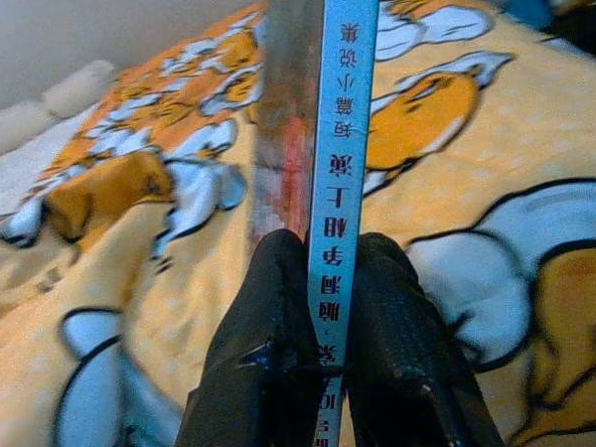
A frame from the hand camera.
Question: Depth of the spot at pixel (x=197, y=43) from the viewer, in mm? Roughly is fine.
Answer: 1162 millimeters.

Question: The spot at pixel (x=36, y=352) and the spot at pixel (x=311, y=299): which one is nearer to the camera?
Answer: The spot at pixel (x=311, y=299).

Question: which is nearer, the spot at pixel (x=545, y=64) or the spot at pixel (x=556, y=430)
Answer: The spot at pixel (x=556, y=430).

Question: Measured from the camera, is the spot at pixel (x=364, y=335) farther than the spot at pixel (x=434, y=50)?
Answer: No.

Question: What is the true 3D distance from the spot at pixel (x=311, y=299) to the spot at pixel (x=36, y=352), in mm? Roughly is fine.
Answer: 304 millimeters.

Question: What distance is there between the spot at pixel (x=197, y=43) and the spot at pixel (x=434, y=50), in mm? Roughly is fine.
Answer: 905 millimeters.

Question: How far apart are the spot at pixel (x=545, y=64) and the spot at pixel (x=556, y=430) in real space, point to point, in mm? Roughly is fine.
Answer: 304 millimeters.

